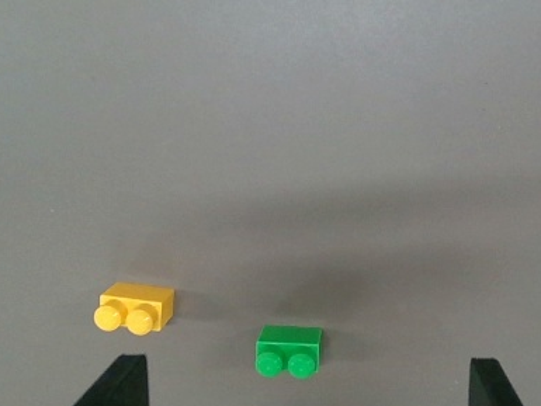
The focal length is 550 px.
Q: If the green two-stud brick located at (287, 347) were in the middle of the frame, which direction, left or right, would the camera turn to put the yellow block located at (139, 308) there instead?
A: left
Q: Left or right: which direction should I push the yellow block located at (139, 308) to widen its gap from the photo's centre line?
A: left
